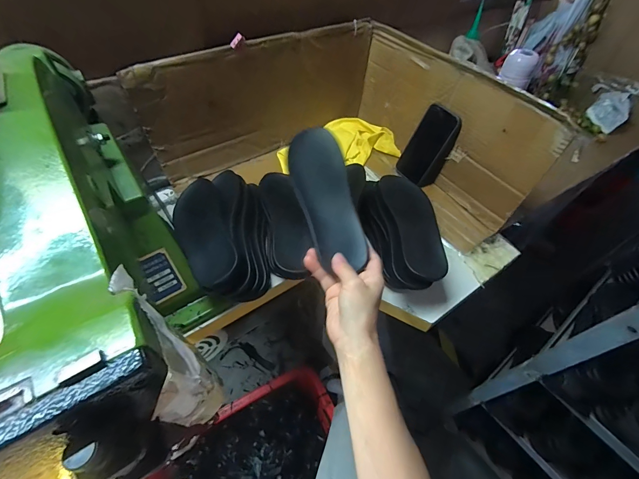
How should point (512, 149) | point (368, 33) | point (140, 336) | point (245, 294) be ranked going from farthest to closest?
point (368, 33) → point (512, 149) → point (245, 294) → point (140, 336)

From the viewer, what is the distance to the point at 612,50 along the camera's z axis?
1046 mm

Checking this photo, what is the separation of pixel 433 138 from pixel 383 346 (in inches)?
35.88

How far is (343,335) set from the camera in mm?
348

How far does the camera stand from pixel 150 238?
43.4 centimetres

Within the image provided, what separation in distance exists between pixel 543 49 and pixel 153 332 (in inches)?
56.28

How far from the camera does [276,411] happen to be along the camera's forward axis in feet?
3.281

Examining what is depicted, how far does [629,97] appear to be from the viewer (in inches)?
38.77

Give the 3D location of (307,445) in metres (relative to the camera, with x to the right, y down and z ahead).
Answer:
(-0.037, 0.632, 0.955)

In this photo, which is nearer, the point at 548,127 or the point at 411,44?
the point at 548,127

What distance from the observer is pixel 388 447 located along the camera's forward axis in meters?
0.326

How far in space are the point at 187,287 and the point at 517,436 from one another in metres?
0.855

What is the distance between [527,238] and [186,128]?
1.289 meters

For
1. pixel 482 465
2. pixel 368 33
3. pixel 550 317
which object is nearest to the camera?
pixel 368 33

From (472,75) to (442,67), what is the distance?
6.9 cm

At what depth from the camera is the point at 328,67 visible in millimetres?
713

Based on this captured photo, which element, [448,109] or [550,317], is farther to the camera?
[550,317]

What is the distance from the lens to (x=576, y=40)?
1048 millimetres

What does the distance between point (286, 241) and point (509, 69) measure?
2.257 feet

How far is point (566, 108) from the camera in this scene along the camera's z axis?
1.053 m

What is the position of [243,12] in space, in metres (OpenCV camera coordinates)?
(-0.133, -0.395, 0.543)

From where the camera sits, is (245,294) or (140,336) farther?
(245,294)

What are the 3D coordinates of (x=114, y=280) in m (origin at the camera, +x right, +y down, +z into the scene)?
(-0.114, 0.023, 0.173)
